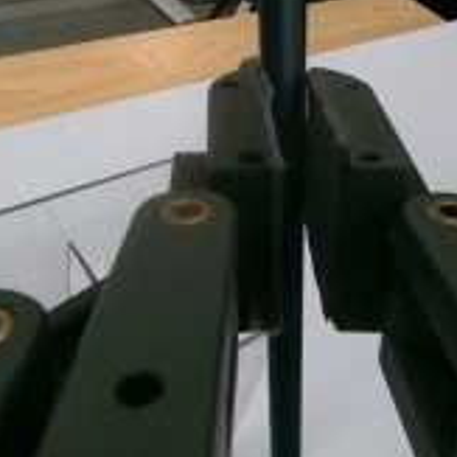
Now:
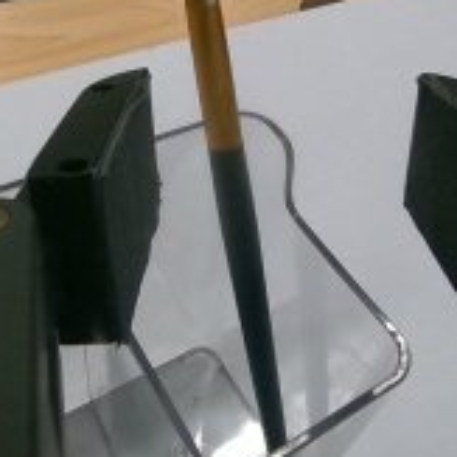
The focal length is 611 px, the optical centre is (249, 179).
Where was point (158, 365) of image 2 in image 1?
hidden
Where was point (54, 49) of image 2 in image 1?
[30, 101]
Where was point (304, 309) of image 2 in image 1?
hidden
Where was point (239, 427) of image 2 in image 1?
hidden
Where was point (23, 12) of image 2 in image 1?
[2, 69]
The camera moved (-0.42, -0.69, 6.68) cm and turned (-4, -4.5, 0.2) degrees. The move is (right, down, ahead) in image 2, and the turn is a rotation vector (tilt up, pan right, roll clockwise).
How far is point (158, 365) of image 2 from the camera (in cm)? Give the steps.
Same point in image 1: hidden, so can't triangulate
Depth by eye ≈ 19.5 cm
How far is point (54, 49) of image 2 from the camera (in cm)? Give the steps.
Same point in image 1: (30, 101)
Lens distortion: small
With the camera's turn undone = (30, 101) rotated by (4, 4.5, -0.2) degrees = (80, 60)
Disparity in x = 80 - 54 = 26 px
Pixels from centre = 80 - 249 = -169 px
Depth = (focal length · move right - pixels from centre · move ahead) / disparity = (611 · (-0.42) - (-169) · 6.68) / 26 = (-256.62 - (-1128.92)) / 26 = 872.3 / 26 = 33.5 cm
